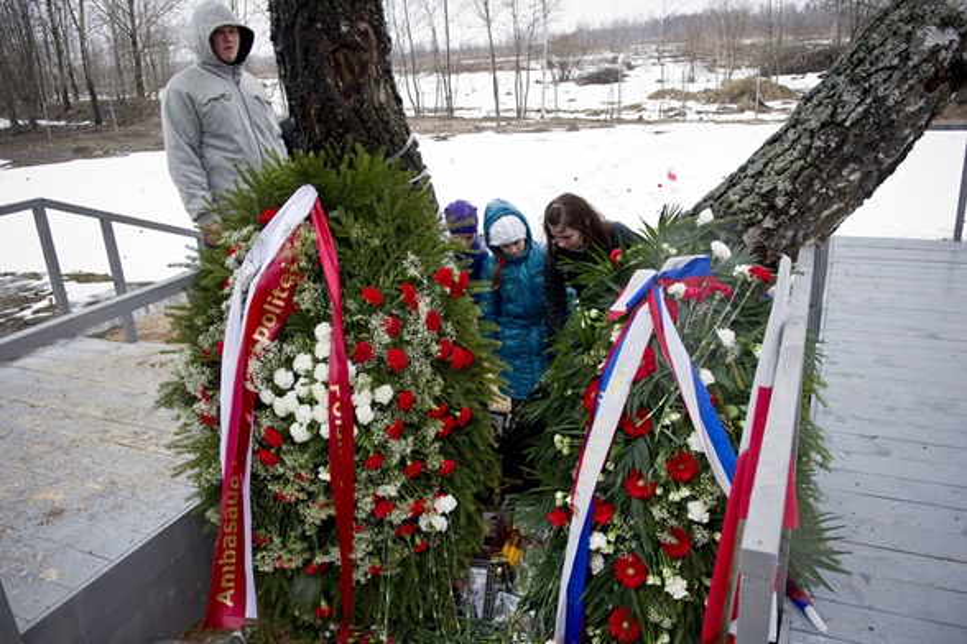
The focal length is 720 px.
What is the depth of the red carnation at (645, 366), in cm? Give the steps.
Endpoints: (650, 347), (637, 382)
Real size ≈ 10.2 cm
Size in the image = √((650 − 637)² + (382 − 347)²) = 37 px
Distance from the camera = focal length × real size / size in the image = 720 × 10.2 / 37 = 198.5 cm
